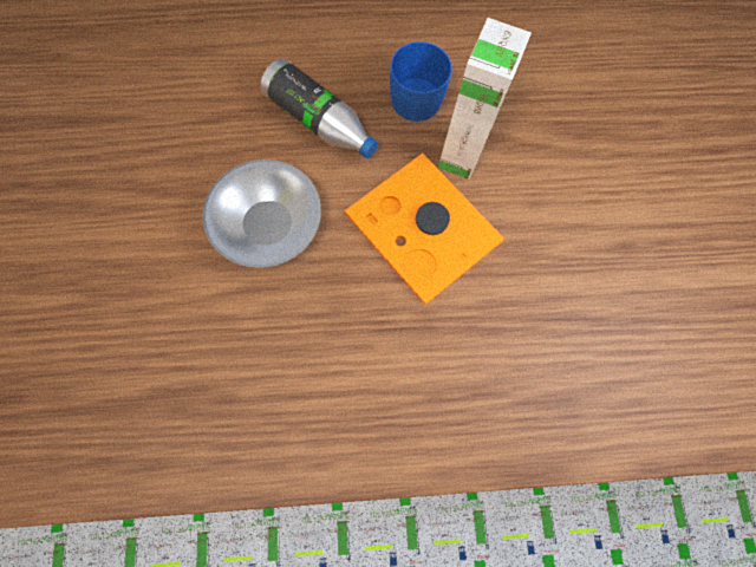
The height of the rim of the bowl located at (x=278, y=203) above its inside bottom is 38mm.
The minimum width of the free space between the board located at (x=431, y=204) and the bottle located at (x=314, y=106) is 42mm.
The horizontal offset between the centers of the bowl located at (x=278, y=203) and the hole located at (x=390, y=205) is 185mm.
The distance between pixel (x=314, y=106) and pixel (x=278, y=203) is 152mm.
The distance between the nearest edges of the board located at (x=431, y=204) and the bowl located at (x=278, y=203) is 44mm.
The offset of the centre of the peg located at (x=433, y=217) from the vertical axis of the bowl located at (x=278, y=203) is 245mm.
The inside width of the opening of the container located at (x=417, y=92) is 88mm.
